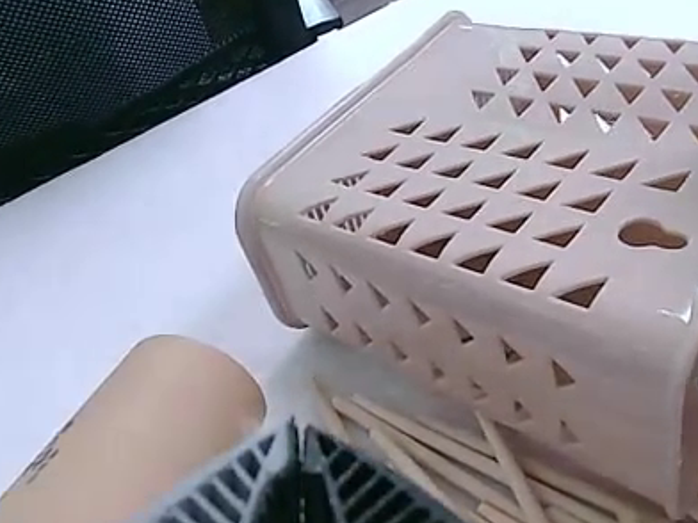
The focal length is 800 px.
the spot at pixel <376, 335> depth (from camera) = 26 centimetres.
nearest to cam (the spot at pixel <581, 79>|the spot at pixel <36, 233>) = The spot at pixel <581, 79>.
real distance the spot at pixel <36, 233> to the spot at pixel <52, 329> = 8 centimetres.
farther from lens, the spot at pixel <615, 2> or the spot at pixel <89, 486> = The spot at pixel <615, 2>.
